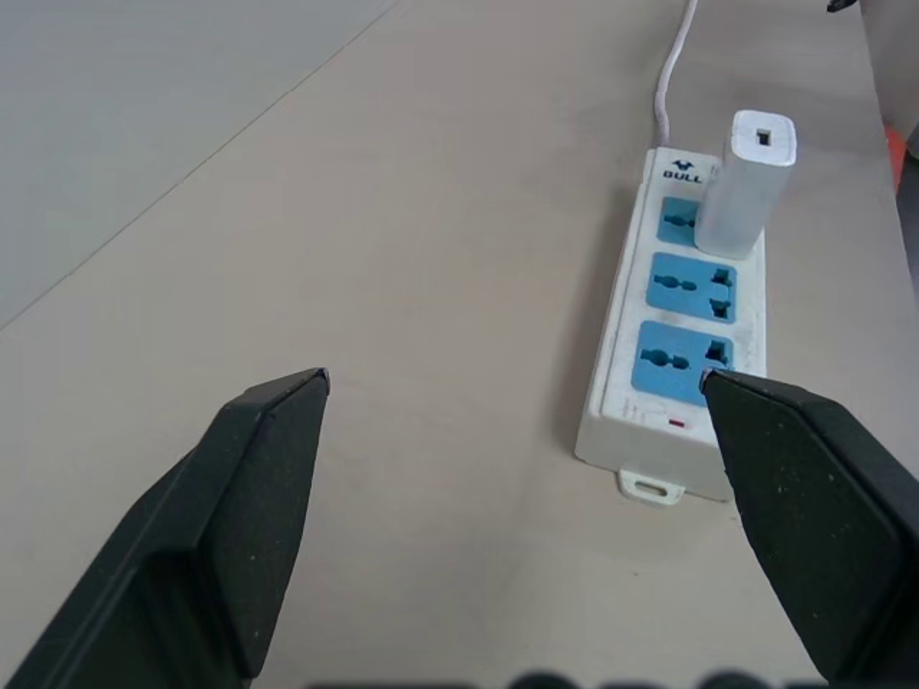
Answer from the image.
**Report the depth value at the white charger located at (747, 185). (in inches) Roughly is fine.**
Somewhere near 8 in.

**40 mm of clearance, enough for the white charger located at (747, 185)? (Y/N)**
Y.

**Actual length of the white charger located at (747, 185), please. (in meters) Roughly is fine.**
Maybe 0.06 m.

